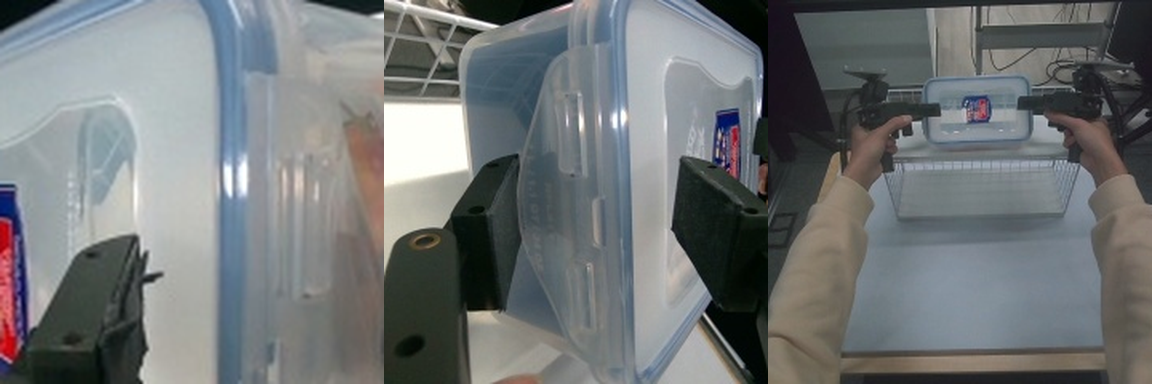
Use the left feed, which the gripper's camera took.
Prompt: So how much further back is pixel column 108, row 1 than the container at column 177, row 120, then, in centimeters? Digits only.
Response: 2.3

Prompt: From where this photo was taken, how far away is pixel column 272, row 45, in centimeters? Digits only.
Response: 8.9

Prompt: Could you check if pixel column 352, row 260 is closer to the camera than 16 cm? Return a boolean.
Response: True

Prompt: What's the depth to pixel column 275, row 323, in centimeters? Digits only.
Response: 8.8

